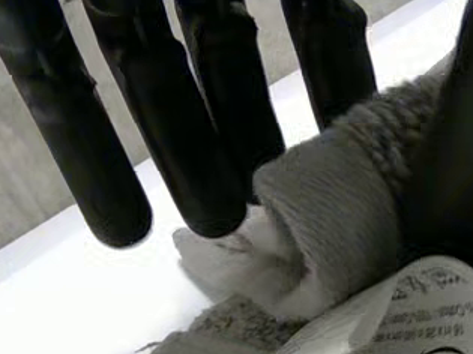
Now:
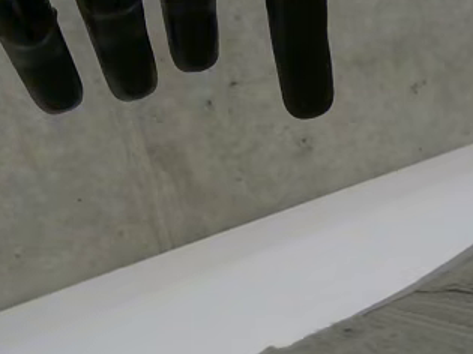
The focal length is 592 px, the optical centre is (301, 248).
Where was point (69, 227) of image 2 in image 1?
out of view
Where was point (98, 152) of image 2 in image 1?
out of view
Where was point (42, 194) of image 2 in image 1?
out of view
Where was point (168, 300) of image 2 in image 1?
[39, 276]
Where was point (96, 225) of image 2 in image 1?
out of view
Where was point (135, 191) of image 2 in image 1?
out of view
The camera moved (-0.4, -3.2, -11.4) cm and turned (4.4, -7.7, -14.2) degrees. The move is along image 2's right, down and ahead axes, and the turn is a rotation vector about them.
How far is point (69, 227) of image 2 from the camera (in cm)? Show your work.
Same point in image 1: out of view, so can't triangulate
Depth: about 63.6 cm
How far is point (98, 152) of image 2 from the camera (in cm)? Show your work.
Same point in image 1: out of view, so can't triangulate
Depth: about 64.2 cm
